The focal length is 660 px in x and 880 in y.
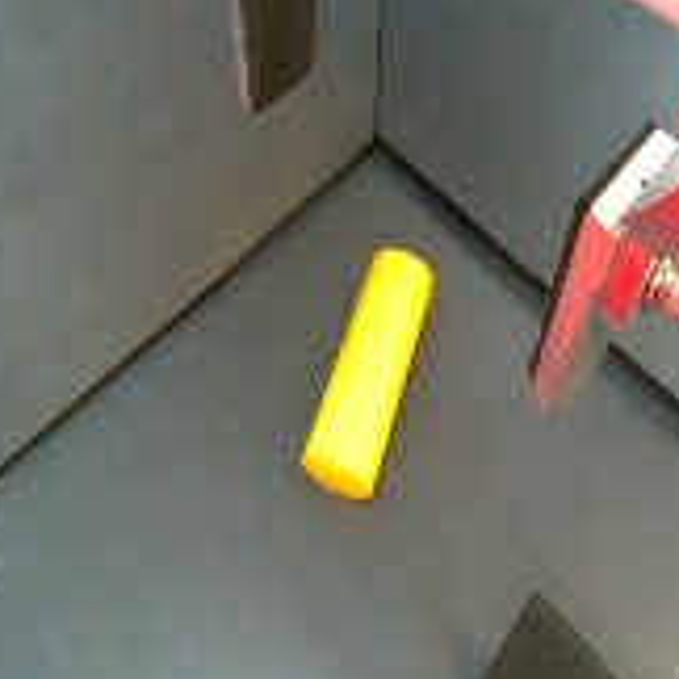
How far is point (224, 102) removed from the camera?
35.6 cm

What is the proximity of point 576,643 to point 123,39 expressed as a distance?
0.291m

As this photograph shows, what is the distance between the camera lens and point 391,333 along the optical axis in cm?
31.9

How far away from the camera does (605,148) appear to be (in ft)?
1.092

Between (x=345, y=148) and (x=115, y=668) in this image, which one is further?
(x=345, y=148)

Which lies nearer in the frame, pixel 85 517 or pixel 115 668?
pixel 115 668

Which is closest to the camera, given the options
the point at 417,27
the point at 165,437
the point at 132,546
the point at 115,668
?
the point at 115,668

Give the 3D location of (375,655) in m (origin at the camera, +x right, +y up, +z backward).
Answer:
(0.015, -0.100, -0.275)

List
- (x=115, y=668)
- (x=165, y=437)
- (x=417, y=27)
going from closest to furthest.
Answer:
(x=115, y=668)
(x=165, y=437)
(x=417, y=27)

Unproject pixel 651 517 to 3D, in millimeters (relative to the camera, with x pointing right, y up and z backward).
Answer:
(144, -62, -298)

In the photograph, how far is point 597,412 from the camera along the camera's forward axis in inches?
12.75

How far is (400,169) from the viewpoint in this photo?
15.93 inches

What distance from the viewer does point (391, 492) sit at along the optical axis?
308mm

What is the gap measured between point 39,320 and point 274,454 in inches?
4.81

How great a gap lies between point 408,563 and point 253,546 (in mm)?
70

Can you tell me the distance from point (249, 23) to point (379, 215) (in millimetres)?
252

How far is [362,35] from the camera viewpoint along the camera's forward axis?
398 millimetres

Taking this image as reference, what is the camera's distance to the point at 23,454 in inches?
12.72

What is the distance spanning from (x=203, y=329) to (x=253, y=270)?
0.128 feet

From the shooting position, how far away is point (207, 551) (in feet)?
0.978

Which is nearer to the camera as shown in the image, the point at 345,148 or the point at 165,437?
the point at 165,437

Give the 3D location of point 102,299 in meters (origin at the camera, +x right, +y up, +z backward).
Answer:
(-0.118, 0.015, -0.331)

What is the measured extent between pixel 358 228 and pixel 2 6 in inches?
7.71
